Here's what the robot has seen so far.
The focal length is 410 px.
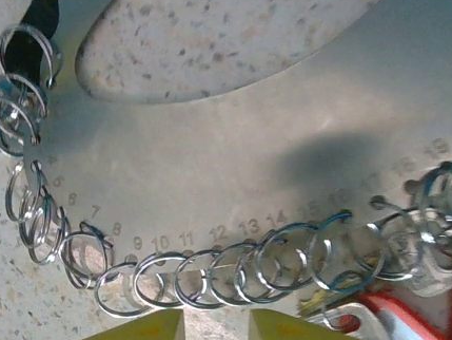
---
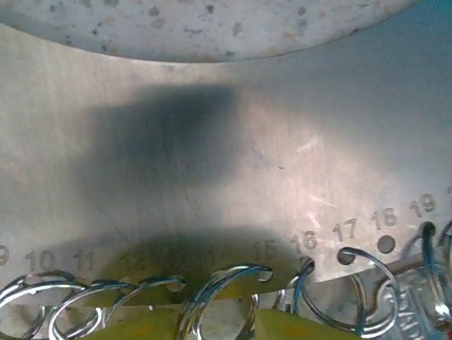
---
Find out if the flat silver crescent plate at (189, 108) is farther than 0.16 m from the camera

no

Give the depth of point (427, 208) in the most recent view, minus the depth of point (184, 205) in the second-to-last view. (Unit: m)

-0.033

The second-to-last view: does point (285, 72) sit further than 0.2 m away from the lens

no

